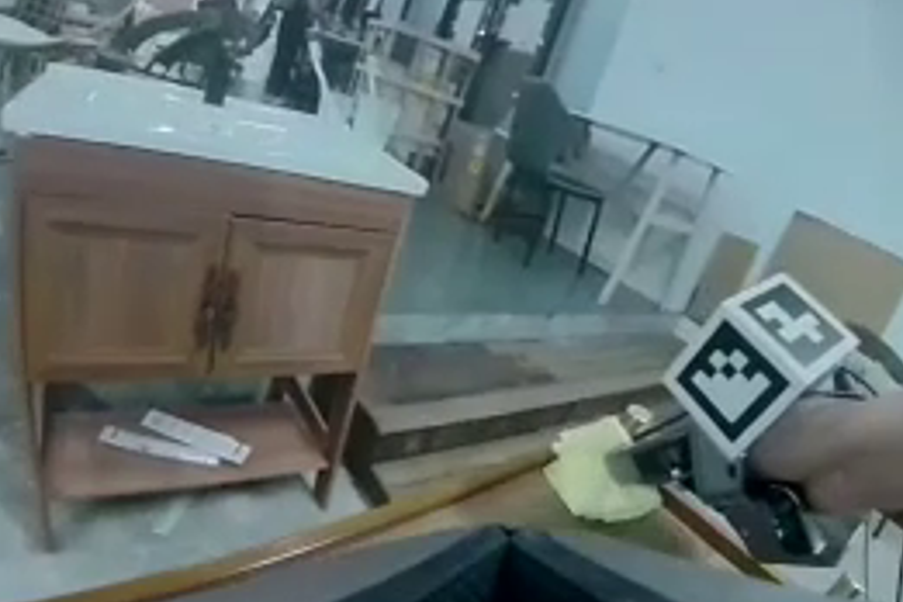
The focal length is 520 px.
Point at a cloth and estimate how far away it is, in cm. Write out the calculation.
Pixel: (593, 465)
Opposite edges: (575, 426), (618, 524)
Size in pixels = sqrt((618 - 575)^2 + (524 - 426)^2) = 107 px
Physical size ≈ 8.3 cm
Depth = focal length * physical size / size in pixels = 520 * 8.3 / 107 = 40.3 cm
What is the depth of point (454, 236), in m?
2.416
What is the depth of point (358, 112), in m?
0.893
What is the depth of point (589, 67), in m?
3.507
